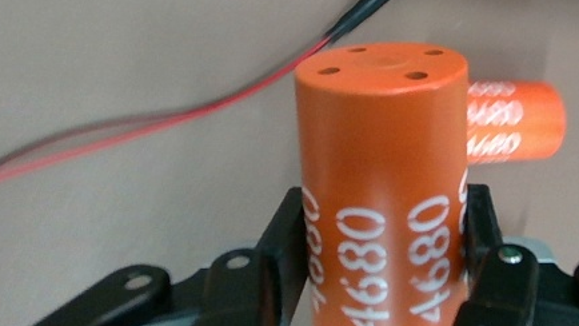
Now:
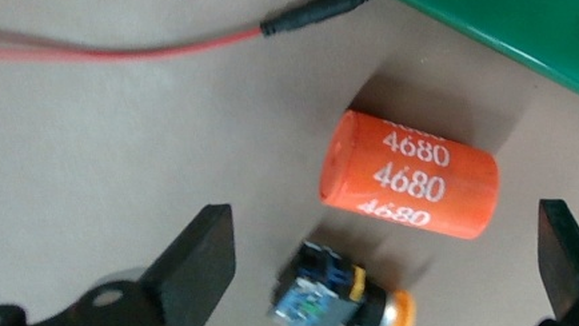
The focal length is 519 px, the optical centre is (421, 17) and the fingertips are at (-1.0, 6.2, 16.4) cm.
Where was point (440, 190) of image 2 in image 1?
[519, 110]
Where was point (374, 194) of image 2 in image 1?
[470, 132]
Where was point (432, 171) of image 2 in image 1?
[507, 97]
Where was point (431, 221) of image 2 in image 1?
[520, 142]
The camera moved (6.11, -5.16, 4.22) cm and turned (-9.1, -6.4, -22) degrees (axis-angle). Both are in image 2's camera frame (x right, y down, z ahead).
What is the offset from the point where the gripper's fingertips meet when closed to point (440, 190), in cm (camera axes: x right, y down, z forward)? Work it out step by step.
Match in image 1: (519, 110)
Lens distortion: small
Without the rotation = (519, 110) rotated by (9.1, 6.4, 22) degrees = (550, 71)
Parallax in y = 71 - 190 = -119 px
Pixels from centre = 71 - 17 = 54 px
Depth = (focal length * move down - pixels from centre * move ahead) / parallax = (519 * (-5.16) - 54 * 4.22) / (-119) = (-2678.04 - 227.88) / (-119) = -2905.92 / (-119) = 24.4 cm
Right of the camera = (x - centre x) * depth / focal length = (440 - 421) * 24.4 / 519 = 0.9 cm
Down from the camera = (y - centre y) * depth / focal length = (190 - 17) * 24.4 / 519 = 8.1 cm
Offset = (right, down, depth) - fingertips = (0.9, 8.1, 24.4) - (-1.0, 6.2, 16.4) = (1.9, 1.9, 8.0) cm
Between the fingers? no
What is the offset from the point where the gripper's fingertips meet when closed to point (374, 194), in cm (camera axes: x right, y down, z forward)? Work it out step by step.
Match in image 1: (470, 132)
Lens distortion: small
Without the rotation = (470, 132) rotated by (9.1, 6.4, 22) degrees = (495, 71)
Parallax in y = 71 - 194 = -123 px
Pixels from centre = 71 - 17 = 54 px
Depth = (focal length * move down - pixels from centre * move ahead) / parallax = (519 * (-5.16) - 54 * 4.22) / (-123) = (-2678.04 - 227.88) / (-123) = -2905.92 / (-123) = 23.6 cm
Right of the camera = (x - centre x) * depth / focal length = (374 - 421) * 23.6 / 519 = -2.1 cm
Down from the camera = (y - centre y) * depth / focal length = (194 - 17) * 23.6 / 519 = 8.0 cm
Offset = (right, down, depth) - fingertips = (-2.1, 8.0, 23.6) - (-1.0, 6.2, 16.4) = (-1.1, 1.8, 7.2) cm
Between the fingers? no
